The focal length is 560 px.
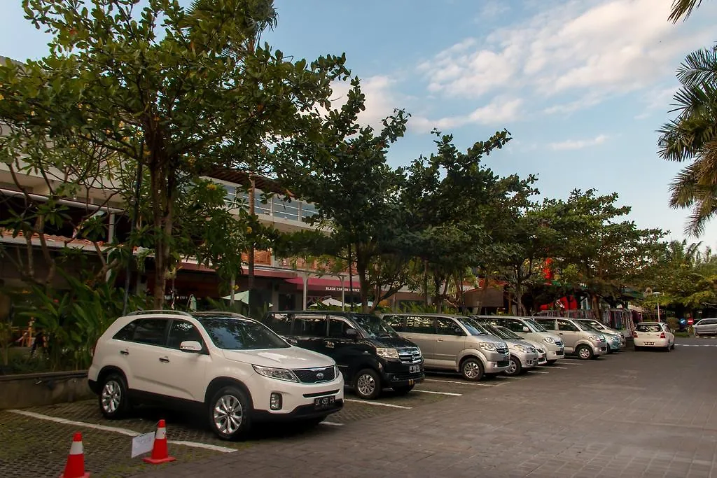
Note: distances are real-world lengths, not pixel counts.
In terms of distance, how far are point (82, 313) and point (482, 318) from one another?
13.9 metres

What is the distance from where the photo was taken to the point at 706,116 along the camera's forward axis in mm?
16172

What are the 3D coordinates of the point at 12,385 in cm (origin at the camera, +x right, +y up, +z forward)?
(-587, -249, 950)

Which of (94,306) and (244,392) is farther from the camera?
(94,306)

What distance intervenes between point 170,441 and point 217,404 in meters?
0.77

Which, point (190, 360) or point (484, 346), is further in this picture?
point (484, 346)

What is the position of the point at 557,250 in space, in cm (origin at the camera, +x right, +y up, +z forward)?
(937, -53, 2634)

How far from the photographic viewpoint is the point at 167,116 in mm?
10234

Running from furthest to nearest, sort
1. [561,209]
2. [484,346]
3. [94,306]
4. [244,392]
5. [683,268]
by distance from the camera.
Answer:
1. [683,268]
2. [561,209]
3. [484,346]
4. [94,306]
5. [244,392]

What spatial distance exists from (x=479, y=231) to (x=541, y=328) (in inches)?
280

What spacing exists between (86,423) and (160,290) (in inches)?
147

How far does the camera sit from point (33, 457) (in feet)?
21.8

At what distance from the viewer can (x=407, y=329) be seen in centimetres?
1614

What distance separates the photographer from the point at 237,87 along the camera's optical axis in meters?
9.75

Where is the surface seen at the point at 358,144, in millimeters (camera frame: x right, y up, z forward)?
(-9, 2488, 14750)

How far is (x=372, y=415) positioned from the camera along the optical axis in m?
9.77

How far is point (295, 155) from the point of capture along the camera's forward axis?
14.4 meters

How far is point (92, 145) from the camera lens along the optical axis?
12.3 metres

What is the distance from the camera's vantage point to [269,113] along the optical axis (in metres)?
10.1

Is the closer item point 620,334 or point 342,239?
point 342,239

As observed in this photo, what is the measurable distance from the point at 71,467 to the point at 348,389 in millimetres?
7299

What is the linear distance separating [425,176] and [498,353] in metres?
5.43

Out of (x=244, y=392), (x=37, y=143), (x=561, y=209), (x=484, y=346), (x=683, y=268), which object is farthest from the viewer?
(x=683, y=268)
